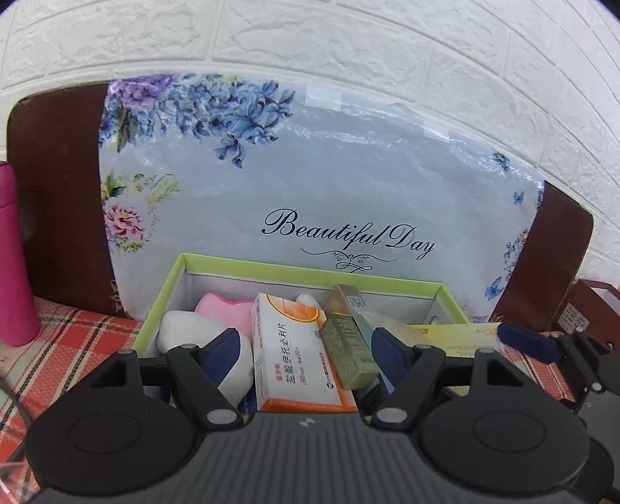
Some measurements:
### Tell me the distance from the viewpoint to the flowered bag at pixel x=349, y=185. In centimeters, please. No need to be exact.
Around 24 centimeters.

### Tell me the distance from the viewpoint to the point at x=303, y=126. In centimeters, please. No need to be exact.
Around 21 centimeters.

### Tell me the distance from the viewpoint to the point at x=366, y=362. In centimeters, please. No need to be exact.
Around 19 centimeters.

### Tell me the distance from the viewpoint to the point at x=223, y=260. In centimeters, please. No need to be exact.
Around 26 centimeters.

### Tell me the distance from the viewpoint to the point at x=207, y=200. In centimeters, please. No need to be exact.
Around 23 centimeters.

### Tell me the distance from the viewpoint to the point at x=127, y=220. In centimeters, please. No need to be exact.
Around 23 centimeters.

